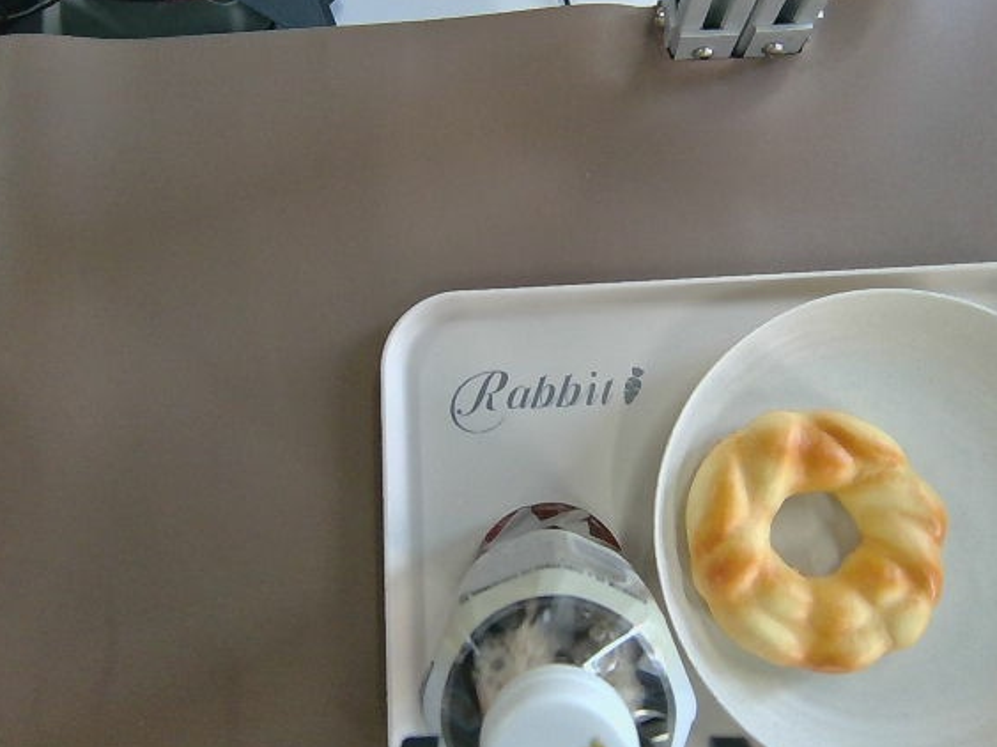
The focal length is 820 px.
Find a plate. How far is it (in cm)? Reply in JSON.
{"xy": [955, 379], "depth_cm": 35.4}
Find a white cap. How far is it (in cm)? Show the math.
Location: (558, 710)
Endpoints: (489, 709), (627, 709)
Apparent size = 627 - 489 = 138 px
True size ≈ 3.3 cm
Distance from the camera = focal length · true size / apparent size = 820 · 3.3 / 138 = 19.6 cm
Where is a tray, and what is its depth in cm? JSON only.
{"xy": [539, 393], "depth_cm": 36.8}
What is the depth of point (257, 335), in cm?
37.9
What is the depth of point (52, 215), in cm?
39.3
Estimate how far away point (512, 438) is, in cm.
36.5
